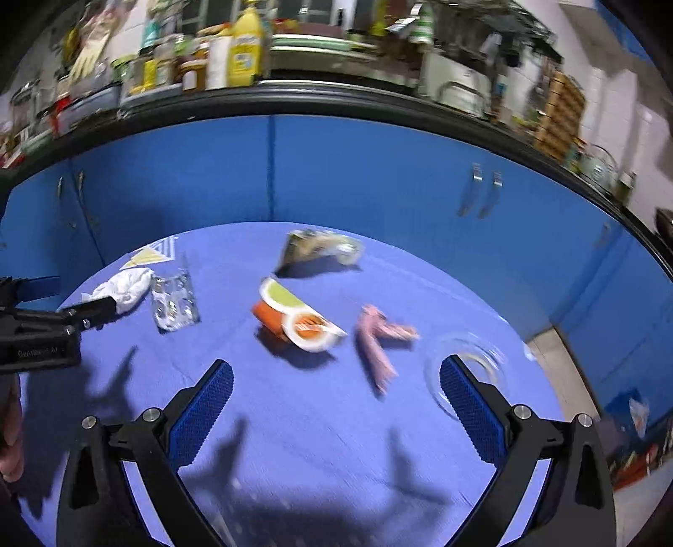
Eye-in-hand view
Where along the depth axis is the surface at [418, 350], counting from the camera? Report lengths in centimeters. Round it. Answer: That's 22 centimeters.
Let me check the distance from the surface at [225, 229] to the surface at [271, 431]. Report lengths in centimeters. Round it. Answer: Looks like 26 centimeters.
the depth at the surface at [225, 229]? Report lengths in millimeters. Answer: 311 millimeters, roughly.
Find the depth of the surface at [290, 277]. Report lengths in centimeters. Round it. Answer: I'd say 26 centimeters.
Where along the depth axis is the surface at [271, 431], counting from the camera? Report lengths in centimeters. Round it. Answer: 15 centimeters, roughly.
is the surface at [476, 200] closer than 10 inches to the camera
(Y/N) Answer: N
